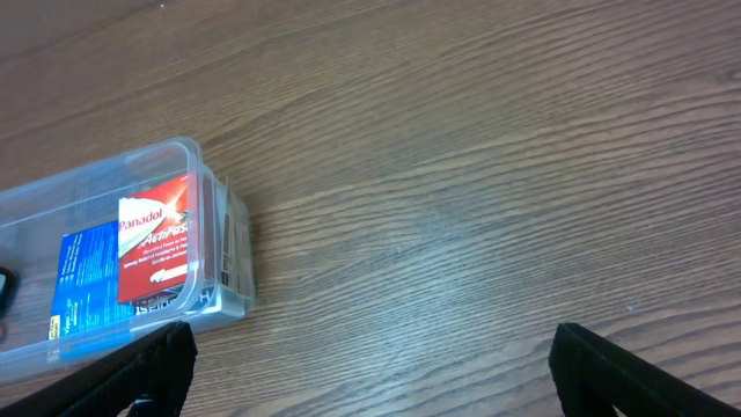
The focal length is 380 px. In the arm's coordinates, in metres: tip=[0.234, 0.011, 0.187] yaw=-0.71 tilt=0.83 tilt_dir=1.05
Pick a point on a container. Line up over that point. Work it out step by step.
Container: at (63, 204)
Spot straight below the gripper: (421, 355)
Offset right in the picture ≈ -0.291 m
Offset up in the picture ≈ 0.114 m
Picture right, in the arm's axes = (cos(yaw), sin(yaw)) = (cos(-0.71), sin(-0.71)) = (0.758, -0.652)
Picture up, in the arm's axes = (-sin(yaw), cos(yaw)) = (0.652, 0.758)
Move = offset right × picture right + offset up × picture up = -0.291 × (0.758, -0.652) + 0.114 × (0.652, 0.758) = (-0.146, 0.276) m
Target = tip + move = (0.234, 0.011) + (-0.146, 0.276) = (0.088, 0.287) m
Distance to move = √((-0.146)² + 0.276²) = 0.312 m
Lined up before moving (within 0.02 m)? 0.312 ≥ 0.02, so no
